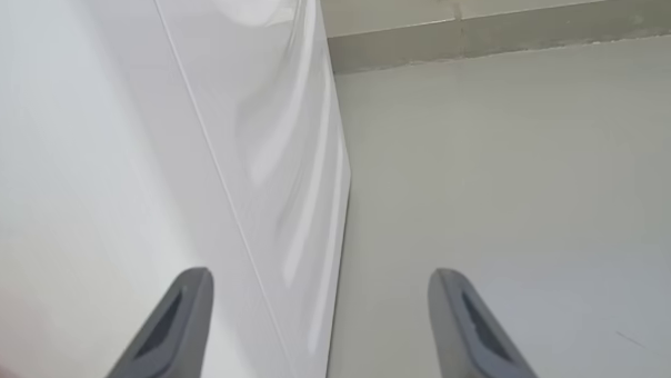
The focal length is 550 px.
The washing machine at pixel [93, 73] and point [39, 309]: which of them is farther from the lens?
Farther: point [39, 309]
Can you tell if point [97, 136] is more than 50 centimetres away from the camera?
No
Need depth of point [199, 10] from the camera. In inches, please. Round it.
It's roughly 10 inches from the lens.
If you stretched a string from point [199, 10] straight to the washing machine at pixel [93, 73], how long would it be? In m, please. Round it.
Roughly 0.09 metres in a straight line.
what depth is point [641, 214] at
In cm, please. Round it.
Maybe 57 centimetres.
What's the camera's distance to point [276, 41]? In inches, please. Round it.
15 inches from the camera.
